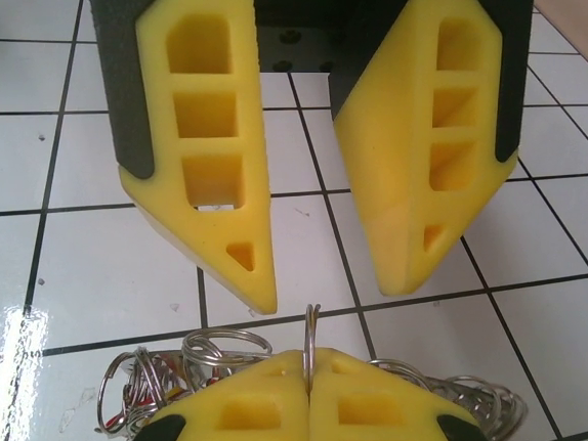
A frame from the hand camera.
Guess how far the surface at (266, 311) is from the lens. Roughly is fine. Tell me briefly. Depth: 8 cm.
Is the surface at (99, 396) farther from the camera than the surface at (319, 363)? yes
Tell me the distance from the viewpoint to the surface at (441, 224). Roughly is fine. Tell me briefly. 8 cm from the camera.
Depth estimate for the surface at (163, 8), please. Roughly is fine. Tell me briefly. Approximately 7 cm.
